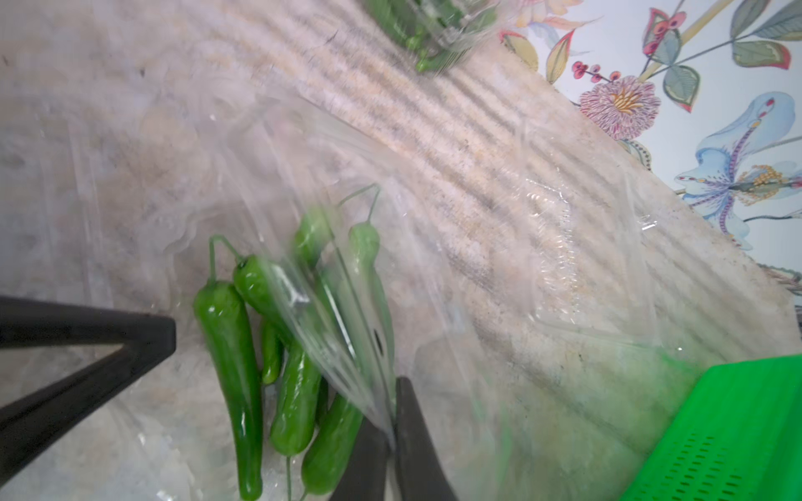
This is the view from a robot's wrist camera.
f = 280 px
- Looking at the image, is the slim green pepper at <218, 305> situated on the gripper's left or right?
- left
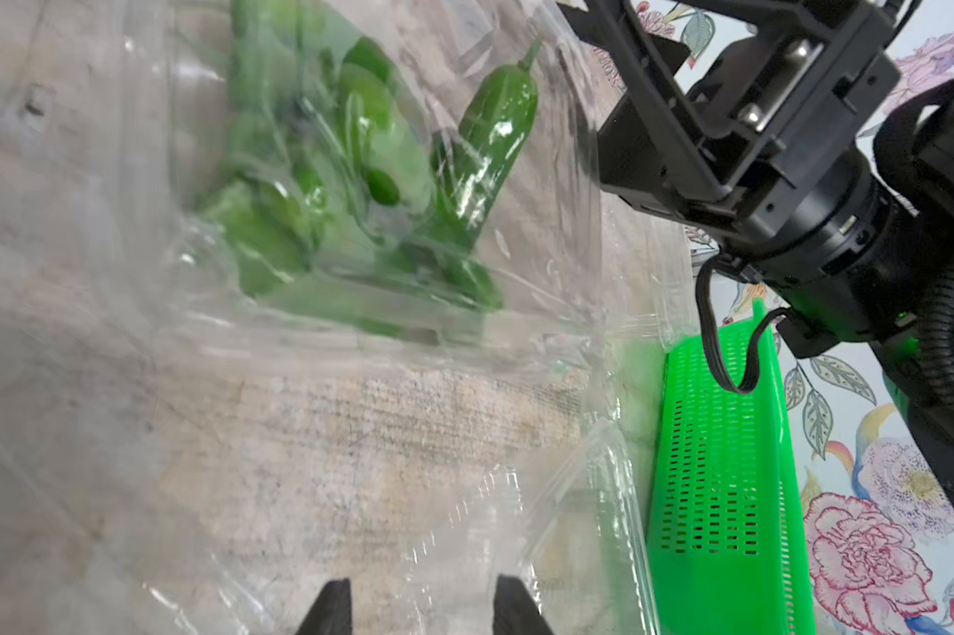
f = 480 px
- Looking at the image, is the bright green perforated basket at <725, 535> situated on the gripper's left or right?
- right
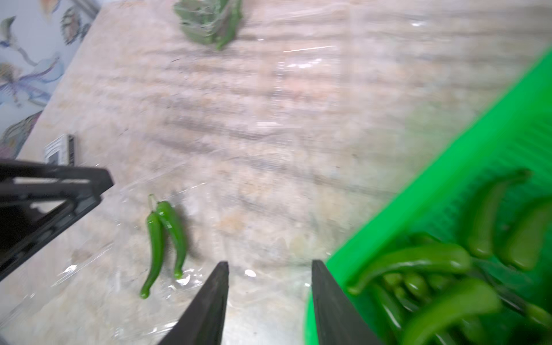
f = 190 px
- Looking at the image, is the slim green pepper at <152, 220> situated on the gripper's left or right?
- left
